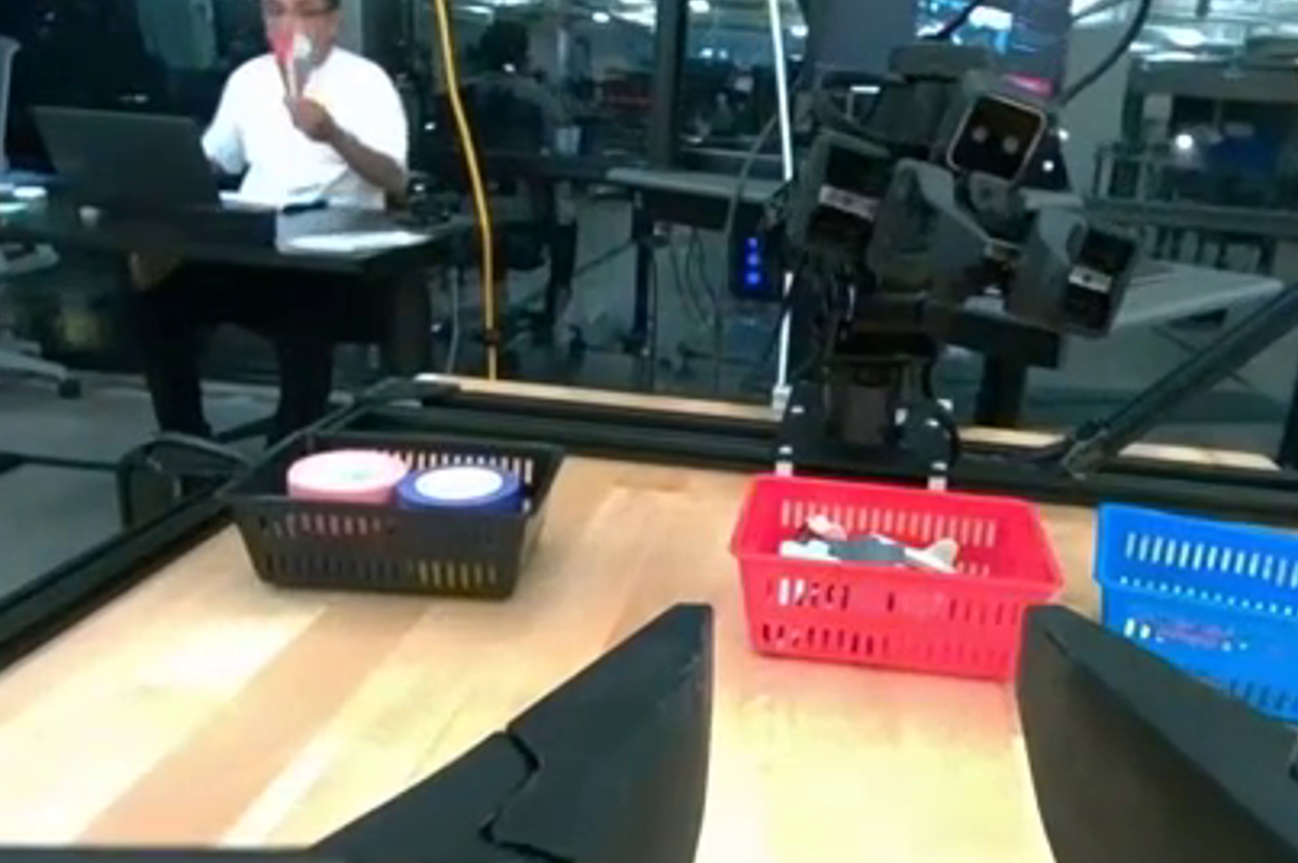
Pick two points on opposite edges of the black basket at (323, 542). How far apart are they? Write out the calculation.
Actual size ~ 15.1 cm
Opposite edges: (229, 504), (541, 522)
Size in the image = sqrt((541 - 229)**2 + (522 - 504)**2) = 313 px
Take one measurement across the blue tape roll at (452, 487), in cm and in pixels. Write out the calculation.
Actual size ~ 6.3 cm
Opposite edges: (401, 484), (523, 489)
Size in the image = sqrt((523 - 401)**2 + (489 - 484)**2) = 122 px
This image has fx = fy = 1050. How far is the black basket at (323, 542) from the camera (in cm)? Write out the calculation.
Depth = focal length * actual size / size in the image = 1050 * 15.1 / 313 = 50.7 cm
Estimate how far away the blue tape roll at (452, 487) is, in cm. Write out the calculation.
Depth = focal length * actual size / size in the image = 1050 * 6.3 / 122 = 54.2 cm
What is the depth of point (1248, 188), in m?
3.49
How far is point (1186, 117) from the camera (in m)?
3.43
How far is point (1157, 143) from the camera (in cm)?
345.9
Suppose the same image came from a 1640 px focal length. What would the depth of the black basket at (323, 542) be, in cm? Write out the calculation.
Depth = focal length * actual size / size in the image = 1640 * 15.1 / 313 = 79.1 cm
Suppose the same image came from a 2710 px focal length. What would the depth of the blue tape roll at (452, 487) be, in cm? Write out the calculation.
Depth = focal length * actual size / size in the image = 2710 * 6.3 / 122 = 139.9 cm
